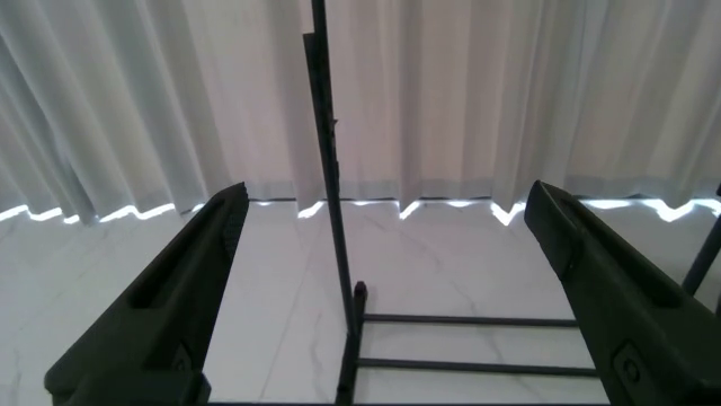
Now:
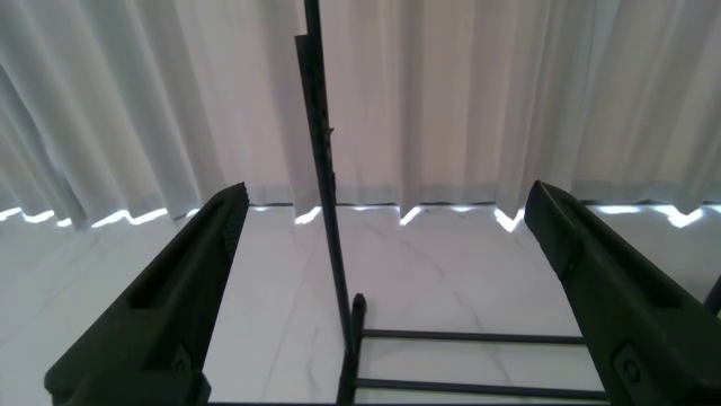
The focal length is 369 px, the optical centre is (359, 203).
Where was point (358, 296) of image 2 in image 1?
[360, 283]
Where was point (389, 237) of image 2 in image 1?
[389, 229]
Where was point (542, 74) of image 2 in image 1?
[535, 73]
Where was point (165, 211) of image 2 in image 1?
[172, 206]
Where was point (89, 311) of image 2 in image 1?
[100, 300]
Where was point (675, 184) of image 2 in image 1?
[663, 180]
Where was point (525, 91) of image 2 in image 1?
[519, 89]
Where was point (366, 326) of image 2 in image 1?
[367, 311]
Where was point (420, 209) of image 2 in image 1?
[419, 203]
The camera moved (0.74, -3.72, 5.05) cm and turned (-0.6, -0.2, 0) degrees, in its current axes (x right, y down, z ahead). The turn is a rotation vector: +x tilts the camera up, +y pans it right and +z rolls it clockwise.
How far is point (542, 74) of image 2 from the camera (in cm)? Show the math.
In image 1: (535, 73)
Lens distortion: small
Without the rotation = (535, 73) rotated by (0.6, 0.2, 0) degrees = (537, 68)
Shift in y = 68 − 74 = -6 px, too small to triangulate
Depth by eye ≈ 116.2 cm
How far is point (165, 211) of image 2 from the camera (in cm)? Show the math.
In image 1: (172, 206)
Lens distortion: small
Without the rotation = (172, 206) rotated by (0.6, 0.2, 0) degrees = (174, 202)
Shift in x = 174 − 165 = 9 px, too small to triangulate
Depth by eye ≈ 158.5 cm
